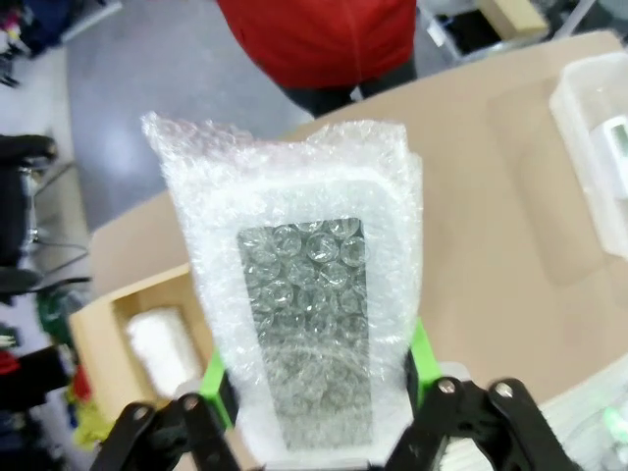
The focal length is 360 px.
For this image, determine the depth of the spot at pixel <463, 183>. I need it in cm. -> 51.8cm
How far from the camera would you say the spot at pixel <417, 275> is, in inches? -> 4.5in
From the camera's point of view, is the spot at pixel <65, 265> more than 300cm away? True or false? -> false
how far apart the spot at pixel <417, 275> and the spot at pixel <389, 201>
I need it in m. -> 0.029m
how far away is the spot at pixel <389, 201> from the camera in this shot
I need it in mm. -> 101mm
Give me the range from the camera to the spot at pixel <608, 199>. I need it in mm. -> 398mm
